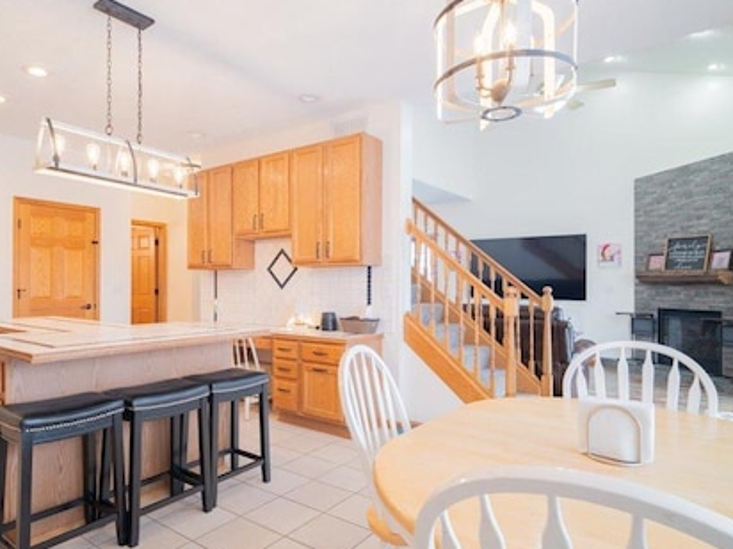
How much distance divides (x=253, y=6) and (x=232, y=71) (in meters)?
0.94

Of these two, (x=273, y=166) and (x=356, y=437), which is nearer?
(x=356, y=437)

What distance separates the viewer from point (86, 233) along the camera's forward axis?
551 centimetres

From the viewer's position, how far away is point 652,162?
311 inches

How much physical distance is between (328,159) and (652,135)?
19.1 ft

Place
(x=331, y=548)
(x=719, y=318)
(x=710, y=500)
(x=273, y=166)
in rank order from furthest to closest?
1. (x=719, y=318)
2. (x=273, y=166)
3. (x=331, y=548)
4. (x=710, y=500)

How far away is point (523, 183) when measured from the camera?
860 centimetres

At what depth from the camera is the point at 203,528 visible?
7.94ft

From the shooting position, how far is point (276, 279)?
204 inches

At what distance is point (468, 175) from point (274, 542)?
736 cm

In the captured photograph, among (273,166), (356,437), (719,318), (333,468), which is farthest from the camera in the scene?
(719,318)

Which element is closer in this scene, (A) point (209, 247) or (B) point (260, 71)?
(B) point (260, 71)

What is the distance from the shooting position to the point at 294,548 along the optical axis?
2.30 meters

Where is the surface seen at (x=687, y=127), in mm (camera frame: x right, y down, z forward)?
(4549, -2140, 7784)

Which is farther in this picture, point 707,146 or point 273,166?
point 707,146

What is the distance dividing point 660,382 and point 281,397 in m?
5.18

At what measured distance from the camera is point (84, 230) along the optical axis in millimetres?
5495

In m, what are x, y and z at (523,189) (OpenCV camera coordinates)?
(2.54, -1.43, 8.60)

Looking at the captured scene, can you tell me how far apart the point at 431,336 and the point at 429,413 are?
653mm

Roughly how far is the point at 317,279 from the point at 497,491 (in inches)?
165

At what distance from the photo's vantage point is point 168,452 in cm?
281

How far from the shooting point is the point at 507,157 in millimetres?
8711

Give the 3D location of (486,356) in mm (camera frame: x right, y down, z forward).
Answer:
(1058, 751, 4697)
